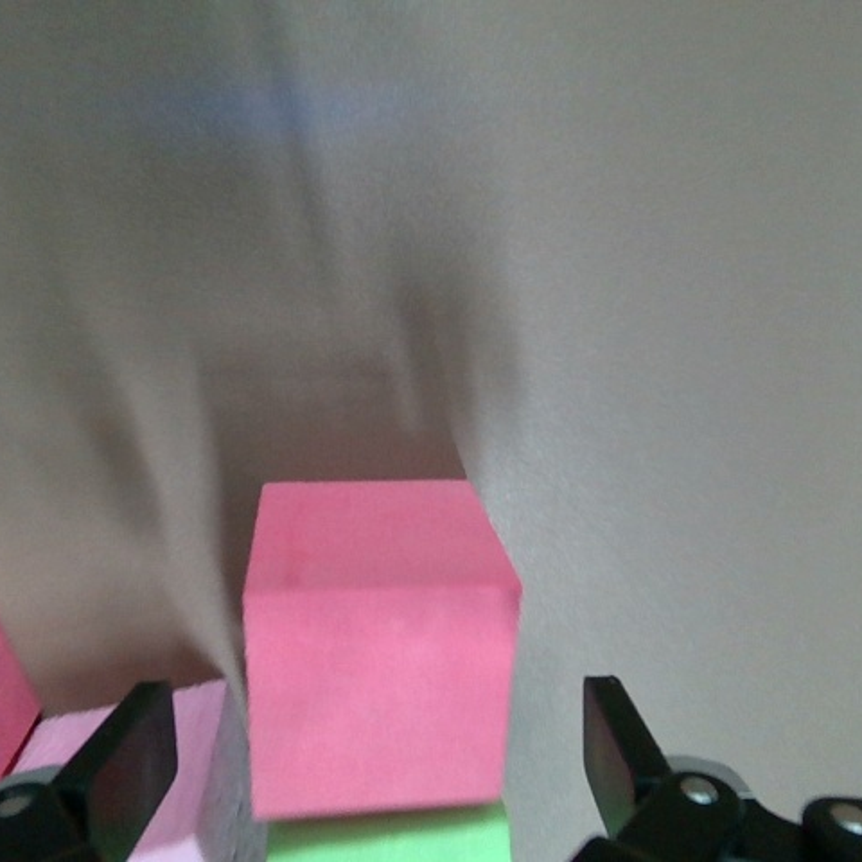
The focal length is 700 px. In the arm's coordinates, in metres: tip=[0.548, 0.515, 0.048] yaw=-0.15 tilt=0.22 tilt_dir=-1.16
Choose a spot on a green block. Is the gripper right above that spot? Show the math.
Green block: at (455, 834)
Going straight down, the gripper lands at: (380, 686)
Error right in the picture ≈ 0.017 m
Error up in the picture ≈ -0.039 m
Picture right, in the arm's axes = (cos(yaw), sin(yaw)) = (cos(-0.15), sin(-0.15)) = (0.989, -0.149)
Picture up, in the arm's axes = (-sin(yaw), cos(yaw)) = (0.149, 0.989)
Move = error right × picture right + error up × picture up = 0.017 × (0.989, -0.149) + (-0.039) × (0.149, 0.989) = (0.011, -0.041) m
Target = tip + move = (0.548, 0.515) + (0.011, -0.041) = (0.559, 0.474) m
Length of the move = √(0.011² + (-0.041)²) = 0.042 m
Lined up (within 0.02 m)? 0.042 ≥ 0.02, so no
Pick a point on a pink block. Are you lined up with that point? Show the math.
Pink block: at (383, 591)
Going straight down, the gripper lands at: (380, 686)
Error right in the picture ≈ 0.000 m
Error up in the picture ≈ 0.030 m
Picture right, in the arm's axes = (cos(yaw), sin(yaw)) = (cos(-0.15), sin(-0.15)) = (0.989, -0.149)
Picture up, in the arm's axes = (-sin(yaw), cos(yaw)) = (0.149, 0.989)
Move = error right × picture right + error up × picture up = 0.000 × (0.989, -0.149) + 0.030 × (0.149, 0.989) = (0.004, 0.030) m
Target = tip + move = (0.548, 0.515) + (0.004, 0.030) = (0.552, 0.545) m
Length of the move = √(0.004² + 0.030²) = 0.030 m
Lined up (within 0.02 m)? 0.030 ≥ 0.02, so no
